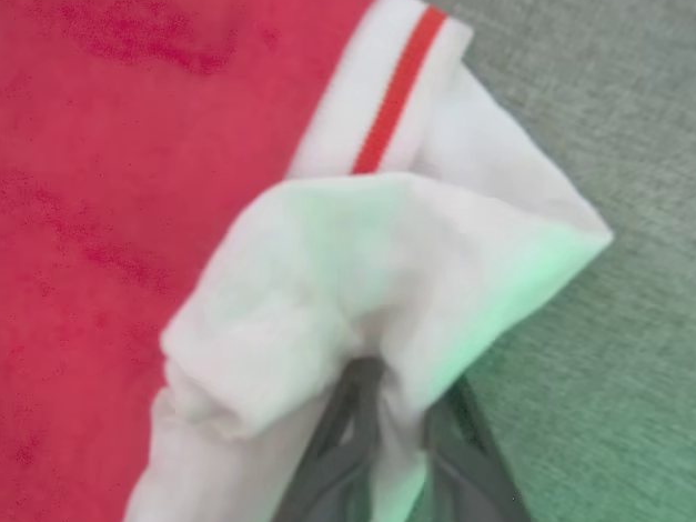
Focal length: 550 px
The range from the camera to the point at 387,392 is 8.3 centimeters.
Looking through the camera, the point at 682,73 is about 8.6 centimeters away.
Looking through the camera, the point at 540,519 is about 8.9 centimeters away.
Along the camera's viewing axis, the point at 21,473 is 9.6 centimeters out.
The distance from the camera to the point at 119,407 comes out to 9.3 centimeters.
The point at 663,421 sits 8.6 centimeters from the camera.
